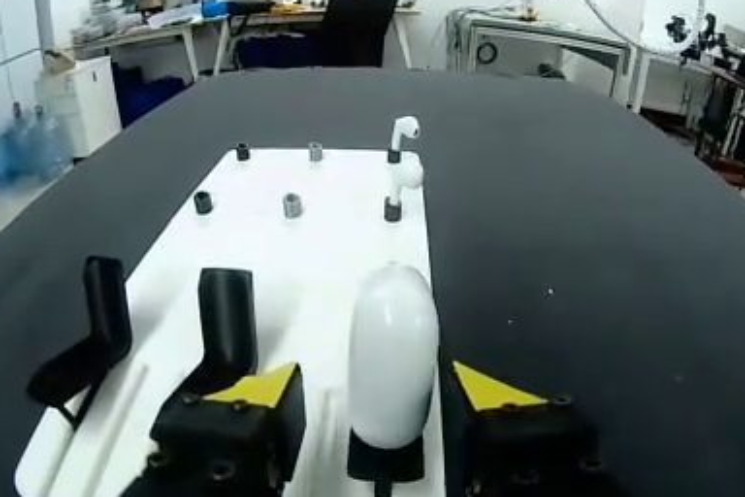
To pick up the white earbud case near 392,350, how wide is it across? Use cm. 2.2 cm.
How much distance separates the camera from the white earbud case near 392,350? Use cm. 9.3 cm.
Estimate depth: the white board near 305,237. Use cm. 22.6 cm.
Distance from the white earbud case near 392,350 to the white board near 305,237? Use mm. 142 mm.
